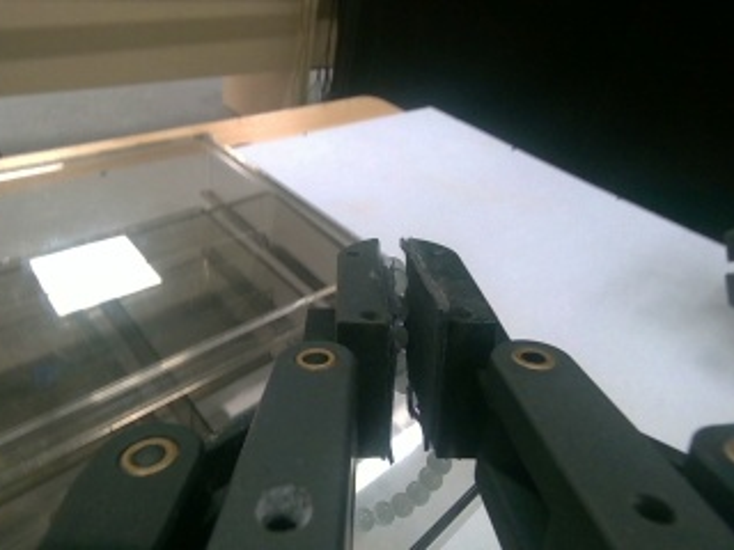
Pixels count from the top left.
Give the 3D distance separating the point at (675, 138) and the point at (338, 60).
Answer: Approximately 99.8 cm
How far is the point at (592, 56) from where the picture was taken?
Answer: Approximately 85.7 cm
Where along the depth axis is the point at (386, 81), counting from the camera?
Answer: Approximately 134.0 cm
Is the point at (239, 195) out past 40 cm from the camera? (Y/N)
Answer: N
